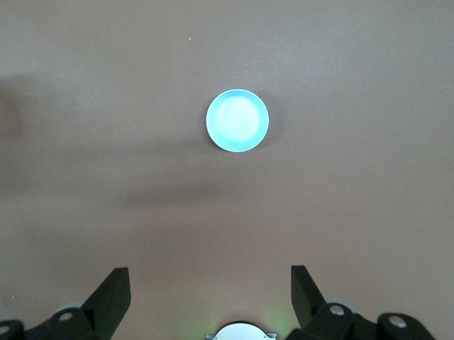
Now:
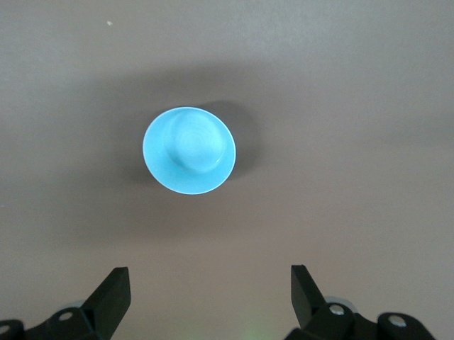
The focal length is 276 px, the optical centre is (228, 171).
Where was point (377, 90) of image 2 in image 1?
[362, 87]
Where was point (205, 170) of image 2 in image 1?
[243, 139]
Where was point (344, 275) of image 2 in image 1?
[343, 231]
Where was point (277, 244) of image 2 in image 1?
[292, 202]
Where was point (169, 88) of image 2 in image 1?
[224, 80]
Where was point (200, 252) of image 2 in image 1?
[233, 208]
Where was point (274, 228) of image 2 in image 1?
[290, 188]
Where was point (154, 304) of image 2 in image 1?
[191, 257]
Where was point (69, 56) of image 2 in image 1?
[159, 57]
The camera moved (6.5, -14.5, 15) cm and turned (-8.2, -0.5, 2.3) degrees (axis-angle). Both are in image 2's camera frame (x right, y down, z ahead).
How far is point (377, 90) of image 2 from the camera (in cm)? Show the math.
Match in image 1: (362, 87)
Lens distortion: small
Without the rotation = (362, 87) rotated by (8.2, 0.5, -2.3) degrees = (368, 35)
Shift in y = 35 - 90 = -55 px
Pixels from centre = 35 - 171 = -136 px
Depth = (focal length * move down - pixels from centre * move ahead) / shift = (276 * (-14.5) - (-136) * 15) / (-55) = (-4002 - (-2040)) / (-55) = -1962 / (-55) = 35.7 cm
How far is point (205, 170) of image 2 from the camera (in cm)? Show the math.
Match in image 1: (243, 139)
Lens distortion: small
Without the rotation = (243, 139) rotated by (8.2, 0.5, -2.3) degrees = (244, 97)
Shift in y = 97 - 170 = -73 px
Pixels from centre = 97 - 171 = -74 px
Depth = (focal length * move down - pixels from centre * move ahead) / shift = (276 * (-14.5) - (-74) * 15) / (-73) = (-4002 - (-1110)) / (-73) = -2892 / (-73) = 39.6 cm
